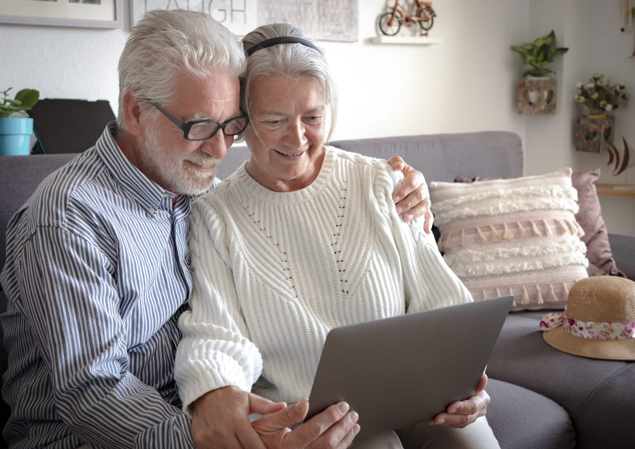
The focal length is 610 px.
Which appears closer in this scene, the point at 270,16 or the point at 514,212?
the point at 514,212

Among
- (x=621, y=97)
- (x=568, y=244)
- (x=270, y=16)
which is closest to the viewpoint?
(x=568, y=244)

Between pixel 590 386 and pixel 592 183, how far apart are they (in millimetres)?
1057

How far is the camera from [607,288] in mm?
1781

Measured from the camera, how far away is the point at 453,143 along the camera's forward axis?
2650 millimetres

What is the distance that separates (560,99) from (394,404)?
3.07 m

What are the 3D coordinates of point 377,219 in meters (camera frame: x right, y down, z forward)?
(0.14, -0.01, 1.43)

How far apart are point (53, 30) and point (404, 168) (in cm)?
134

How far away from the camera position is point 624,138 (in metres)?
3.68

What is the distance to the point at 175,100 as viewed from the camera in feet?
4.08

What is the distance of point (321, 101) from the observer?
54.5 inches

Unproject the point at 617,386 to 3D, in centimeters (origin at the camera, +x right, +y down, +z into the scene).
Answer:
(81, 44, 165)

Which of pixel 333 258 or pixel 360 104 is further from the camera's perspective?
pixel 360 104

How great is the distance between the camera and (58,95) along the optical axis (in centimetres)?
211

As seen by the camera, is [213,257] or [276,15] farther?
[276,15]

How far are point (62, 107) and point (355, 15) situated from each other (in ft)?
4.82

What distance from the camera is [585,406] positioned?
1647 millimetres

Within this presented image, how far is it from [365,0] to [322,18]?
32cm

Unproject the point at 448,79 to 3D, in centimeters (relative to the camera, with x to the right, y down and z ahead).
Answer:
(73, -81, 341)

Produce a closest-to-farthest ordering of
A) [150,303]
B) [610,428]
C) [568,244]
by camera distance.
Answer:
[150,303]
[610,428]
[568,244]

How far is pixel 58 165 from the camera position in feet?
5.46

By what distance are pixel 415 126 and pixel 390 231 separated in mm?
1982

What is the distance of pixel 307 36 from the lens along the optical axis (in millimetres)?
1412
